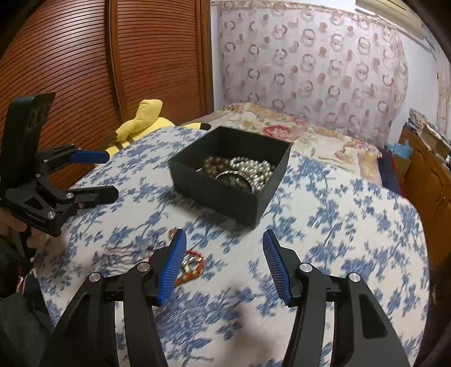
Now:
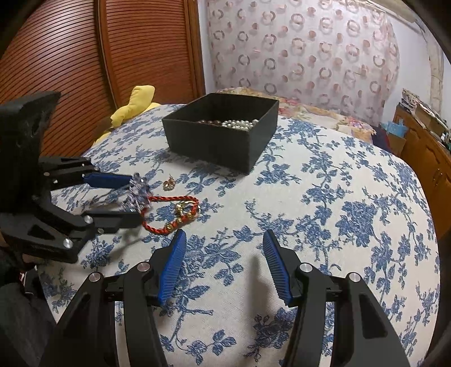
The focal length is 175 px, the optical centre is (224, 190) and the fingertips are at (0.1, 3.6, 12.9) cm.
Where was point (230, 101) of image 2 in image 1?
[240, 138]
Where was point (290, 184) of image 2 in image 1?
[294, 241]
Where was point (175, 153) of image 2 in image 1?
[181, 195]
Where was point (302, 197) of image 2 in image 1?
[304, 257]
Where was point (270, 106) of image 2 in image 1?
[282, 154]
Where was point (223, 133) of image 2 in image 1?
[232, 190]
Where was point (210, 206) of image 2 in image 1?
[214, 263]
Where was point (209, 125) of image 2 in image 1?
[217, 176]
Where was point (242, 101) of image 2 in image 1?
[253, 139]
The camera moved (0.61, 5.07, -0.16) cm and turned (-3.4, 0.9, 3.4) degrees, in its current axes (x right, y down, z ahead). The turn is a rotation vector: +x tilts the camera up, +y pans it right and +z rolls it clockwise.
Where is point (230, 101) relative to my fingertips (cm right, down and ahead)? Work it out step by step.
Match in image 1: (240, 138)
Lens distortion: too large to triangulate
Depth ≈ 27.6 cm
Right of the camera ≈ 1.2 cm
Down from the camera ≈ -15.4 cm
From the fingertips = (right, down, depth) - fingertips = (1.2, -15.4, 27.6) - (0.1, 3.6, 12.9) = (1.1, -19.0, 14.7) cm
If I closed now, would that point be between the fingertips? no
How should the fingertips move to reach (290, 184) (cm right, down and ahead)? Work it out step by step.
Match in image 1: (294, 241)
Lens distortion: too large to triangulate
Depth ≈ 19.0 cm
Right of the camera ≈ 7.6 cm
Down from the camera ≈ -0.7 cm
From the fingertips = (right, down, depth) - fingertips = (7.6, -0.7, 19.0) - (0.1, 3.6, 12.9) = (7.5, -4.3, 6.1) cm
If I closed now, would that point be between the fingertips? no
